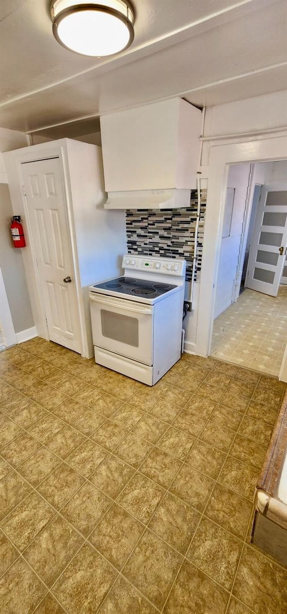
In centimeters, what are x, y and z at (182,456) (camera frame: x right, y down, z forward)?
(25, 95, 166)

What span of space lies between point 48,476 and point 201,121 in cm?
275

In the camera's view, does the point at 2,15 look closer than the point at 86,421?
Yes

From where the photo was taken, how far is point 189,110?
6.23 feet

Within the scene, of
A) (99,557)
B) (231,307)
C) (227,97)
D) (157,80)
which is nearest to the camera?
(99,557)

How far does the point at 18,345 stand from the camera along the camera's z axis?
3010mm

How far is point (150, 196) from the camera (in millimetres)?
2072

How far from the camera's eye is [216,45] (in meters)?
1.22

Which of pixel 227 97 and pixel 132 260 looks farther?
pixel 132 260

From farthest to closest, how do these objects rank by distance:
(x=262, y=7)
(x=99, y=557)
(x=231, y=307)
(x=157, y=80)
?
(x=231, y=307) > (x=157, y=80) > (x=99, y=557) > (x=262, y=7)

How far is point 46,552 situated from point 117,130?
8.77ft

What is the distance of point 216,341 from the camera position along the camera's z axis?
3.06 metres

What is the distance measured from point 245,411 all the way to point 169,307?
1.01 m

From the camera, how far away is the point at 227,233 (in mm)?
3443

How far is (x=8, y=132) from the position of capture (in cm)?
256

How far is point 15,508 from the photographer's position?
1.38 metres

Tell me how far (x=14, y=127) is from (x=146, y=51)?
185cm

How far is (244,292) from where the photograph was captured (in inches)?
189

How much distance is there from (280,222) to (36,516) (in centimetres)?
467

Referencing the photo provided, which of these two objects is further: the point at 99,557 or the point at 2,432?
the point at 2,432

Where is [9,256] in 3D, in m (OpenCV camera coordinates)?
(-1.43, -0.54, 2.77)

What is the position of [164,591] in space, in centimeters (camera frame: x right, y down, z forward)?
(9, 118, 108)

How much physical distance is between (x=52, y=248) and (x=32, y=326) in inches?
44.0
